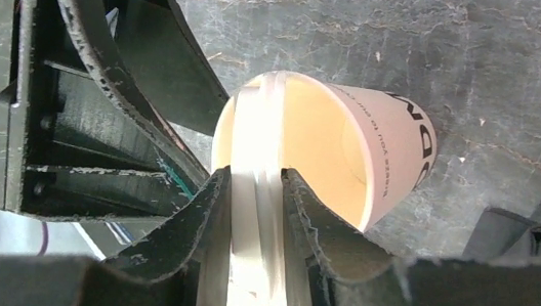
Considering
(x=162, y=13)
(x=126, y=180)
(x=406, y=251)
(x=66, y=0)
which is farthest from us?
(x=406, y=251)

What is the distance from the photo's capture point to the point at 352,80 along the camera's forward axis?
0.291 meters

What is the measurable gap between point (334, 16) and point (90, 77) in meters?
0.196

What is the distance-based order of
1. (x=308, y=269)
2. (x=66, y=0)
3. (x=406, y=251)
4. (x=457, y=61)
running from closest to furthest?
(x=308, y=269) → (x=66, y=0) → (x=457, y=61) → (x=406, y=251)

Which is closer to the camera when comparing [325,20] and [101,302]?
[101,302]

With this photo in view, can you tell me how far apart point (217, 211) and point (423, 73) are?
195mm

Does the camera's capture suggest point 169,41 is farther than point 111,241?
No

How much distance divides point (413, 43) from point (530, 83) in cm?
6.6

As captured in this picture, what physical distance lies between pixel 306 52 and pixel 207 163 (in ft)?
0.456

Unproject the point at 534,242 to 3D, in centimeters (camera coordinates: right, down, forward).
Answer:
(12.5, 4.2, 21.4)

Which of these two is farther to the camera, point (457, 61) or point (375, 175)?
point (457, 61)

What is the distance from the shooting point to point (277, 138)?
136mm

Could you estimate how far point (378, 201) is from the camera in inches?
7.14

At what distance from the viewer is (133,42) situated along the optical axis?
8.47 inches

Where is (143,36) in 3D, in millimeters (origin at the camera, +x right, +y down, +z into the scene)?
(-63, -58, 214)

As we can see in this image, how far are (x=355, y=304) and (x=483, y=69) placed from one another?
0.751 ft

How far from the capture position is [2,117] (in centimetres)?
13.8

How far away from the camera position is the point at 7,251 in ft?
2.419

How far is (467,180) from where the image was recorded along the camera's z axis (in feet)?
0.833

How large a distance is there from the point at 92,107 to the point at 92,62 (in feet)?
0.084

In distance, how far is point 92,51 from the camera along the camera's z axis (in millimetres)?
129

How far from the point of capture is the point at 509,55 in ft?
0.757

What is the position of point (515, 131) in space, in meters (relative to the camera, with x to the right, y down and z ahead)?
(0.129, -0.012, 0.235)
